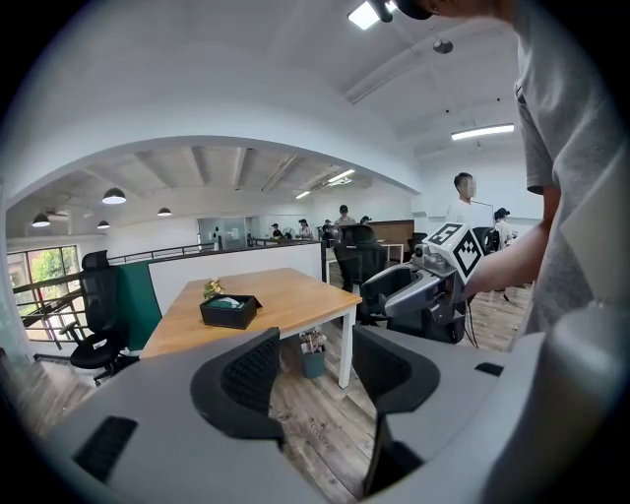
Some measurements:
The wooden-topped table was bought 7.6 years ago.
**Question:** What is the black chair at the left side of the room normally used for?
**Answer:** Sitting on

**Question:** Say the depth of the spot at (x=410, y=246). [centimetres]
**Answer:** 294 cm

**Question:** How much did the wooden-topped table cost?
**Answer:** Can't tell from the photo

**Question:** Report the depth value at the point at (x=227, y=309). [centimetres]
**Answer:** 50 cm

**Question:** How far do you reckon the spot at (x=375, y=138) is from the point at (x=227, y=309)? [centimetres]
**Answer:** 338 cm

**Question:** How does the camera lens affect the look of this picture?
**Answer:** It gives a wide fisheye view, with curved lines and dark corners.

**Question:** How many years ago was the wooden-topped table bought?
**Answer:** It was bought 7.6 years ago.

